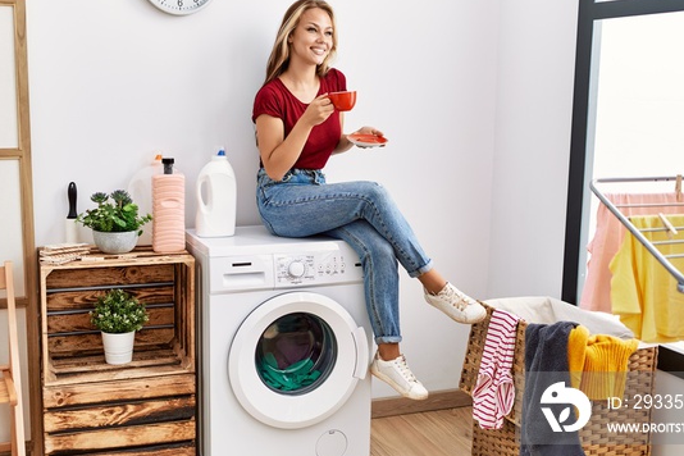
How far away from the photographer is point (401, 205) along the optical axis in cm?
355

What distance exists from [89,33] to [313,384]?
1463 mm

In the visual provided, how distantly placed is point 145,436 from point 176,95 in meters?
1.22

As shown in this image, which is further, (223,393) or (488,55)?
(488,55)

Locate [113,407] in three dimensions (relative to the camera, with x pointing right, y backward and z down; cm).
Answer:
(-75, -277, 59)

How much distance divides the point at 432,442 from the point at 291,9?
1.74 meters

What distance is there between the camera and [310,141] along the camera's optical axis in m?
3.06

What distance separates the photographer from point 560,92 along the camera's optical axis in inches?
130

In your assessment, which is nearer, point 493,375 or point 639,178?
point 639,178

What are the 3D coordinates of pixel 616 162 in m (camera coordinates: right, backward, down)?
(1.00, -3.13, -0.24)

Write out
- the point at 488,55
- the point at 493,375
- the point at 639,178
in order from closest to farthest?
the point at 639,178, the point at 493,375, the point at 488,55

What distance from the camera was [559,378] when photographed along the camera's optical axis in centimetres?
264

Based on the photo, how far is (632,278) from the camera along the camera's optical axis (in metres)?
2.49

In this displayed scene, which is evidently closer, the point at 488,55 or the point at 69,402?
the point at 69,402

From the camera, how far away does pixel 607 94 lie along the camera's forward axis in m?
3.15

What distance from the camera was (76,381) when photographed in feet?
8.99

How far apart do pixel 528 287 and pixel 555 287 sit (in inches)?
6.3

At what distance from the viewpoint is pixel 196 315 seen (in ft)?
9.67

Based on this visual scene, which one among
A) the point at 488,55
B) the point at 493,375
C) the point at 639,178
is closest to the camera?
the point at 639,178

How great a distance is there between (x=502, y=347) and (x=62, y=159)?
166 centimetres

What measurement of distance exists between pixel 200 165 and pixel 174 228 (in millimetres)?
349

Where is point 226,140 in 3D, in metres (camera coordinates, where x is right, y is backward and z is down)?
(-0.44, -3.20, -0.33)

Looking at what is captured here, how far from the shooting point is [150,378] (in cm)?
282
